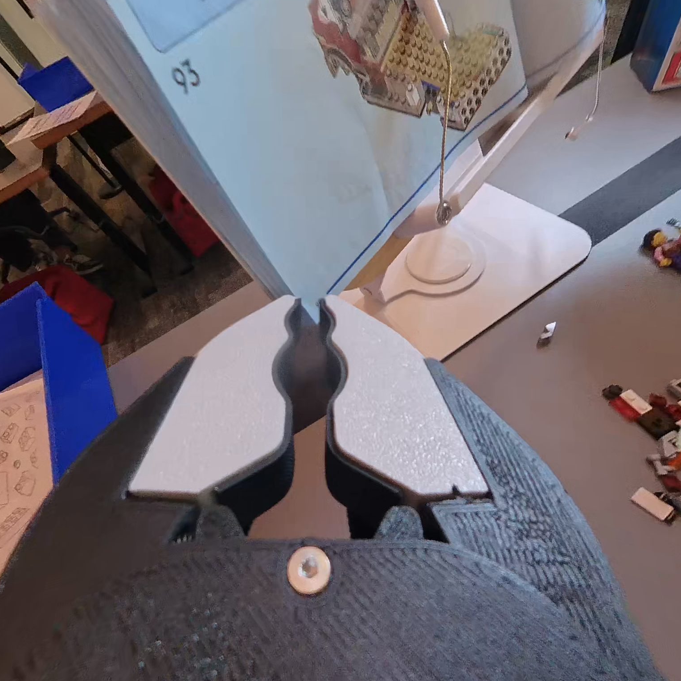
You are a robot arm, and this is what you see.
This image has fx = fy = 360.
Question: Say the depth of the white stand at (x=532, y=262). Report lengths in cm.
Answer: It's roughly 34.1 centimetres from the lens.

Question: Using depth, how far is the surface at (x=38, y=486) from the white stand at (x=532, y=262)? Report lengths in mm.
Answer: Roughly 469 millimetres in a straight line.

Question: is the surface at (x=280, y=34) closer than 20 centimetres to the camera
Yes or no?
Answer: yes

